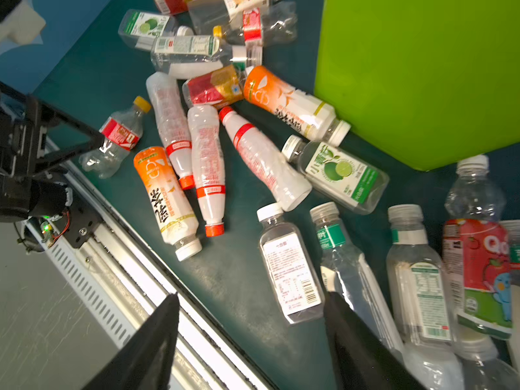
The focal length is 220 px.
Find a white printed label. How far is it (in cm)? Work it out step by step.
Location: (286, 260)
Edge pixels: (272, 280), (309, 267)
Size in the image = √((309 − 272)² + (280 − 267)²) = 39 px
Real size ≈ 5.4 cm
Depth = focal length × real size / size in the image = 220 × 5.4 / 39 = 30.5 cm
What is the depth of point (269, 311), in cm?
34.4
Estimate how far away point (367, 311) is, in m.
0.270
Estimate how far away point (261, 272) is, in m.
0.357
